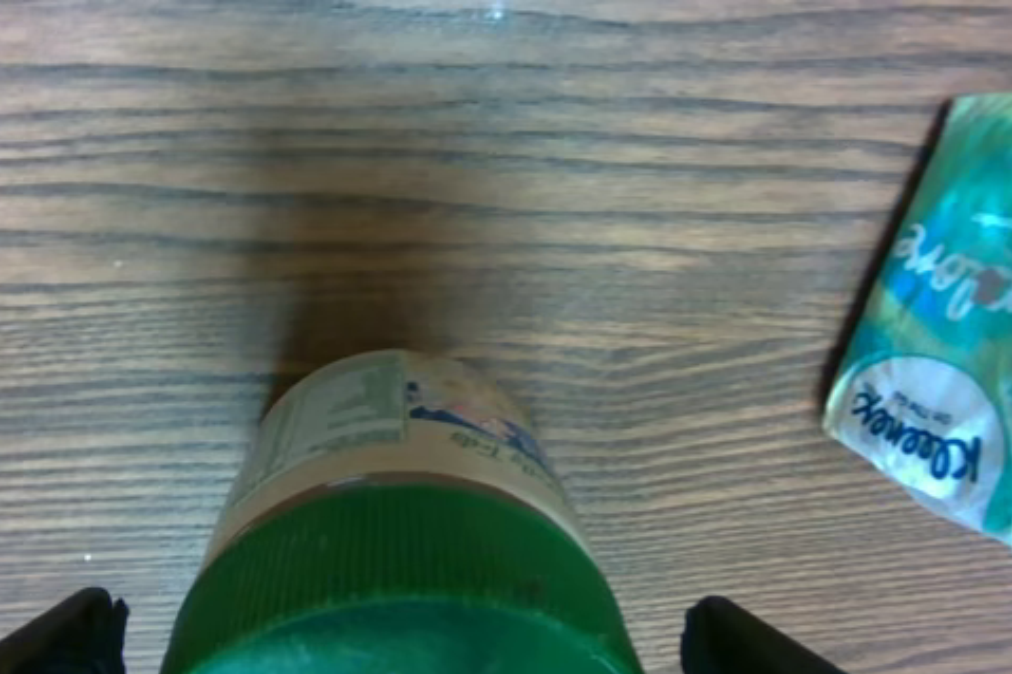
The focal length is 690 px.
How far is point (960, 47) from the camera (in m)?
0.135
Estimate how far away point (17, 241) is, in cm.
13.7
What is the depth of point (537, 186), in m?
0.140
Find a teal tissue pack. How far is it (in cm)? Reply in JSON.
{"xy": [966, 398], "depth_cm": 12.3}
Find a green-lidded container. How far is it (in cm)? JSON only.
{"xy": [402, 632], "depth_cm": 7.1}
